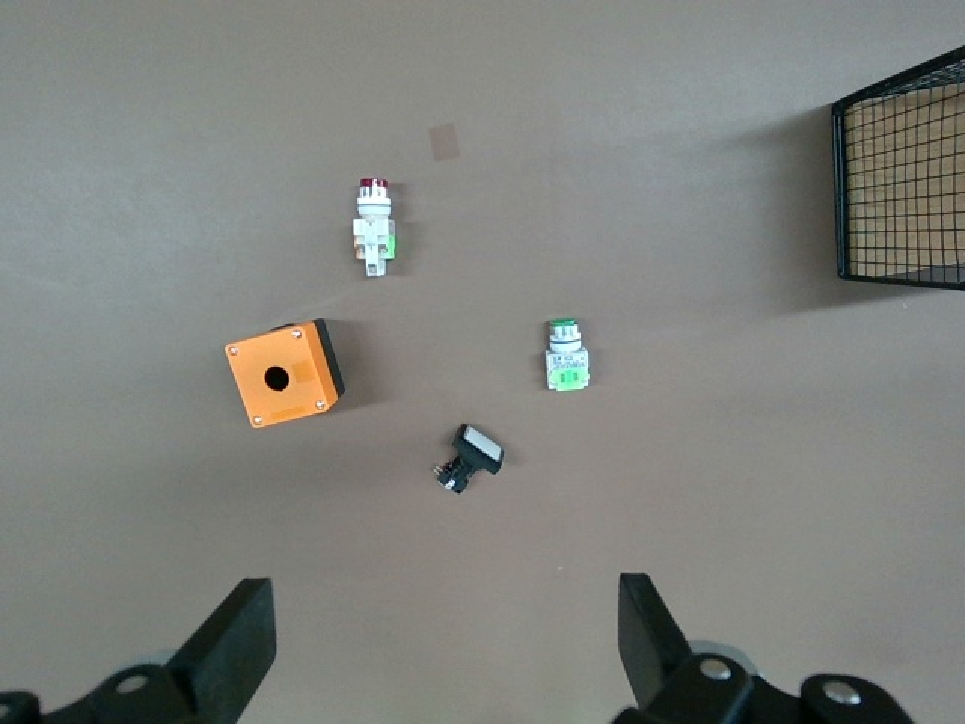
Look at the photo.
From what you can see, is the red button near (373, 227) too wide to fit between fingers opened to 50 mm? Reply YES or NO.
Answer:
NO.
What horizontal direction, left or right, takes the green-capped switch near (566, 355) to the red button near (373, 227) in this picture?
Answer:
left
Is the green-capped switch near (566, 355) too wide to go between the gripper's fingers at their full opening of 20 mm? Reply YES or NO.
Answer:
YES.
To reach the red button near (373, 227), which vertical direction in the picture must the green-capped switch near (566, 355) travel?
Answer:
up
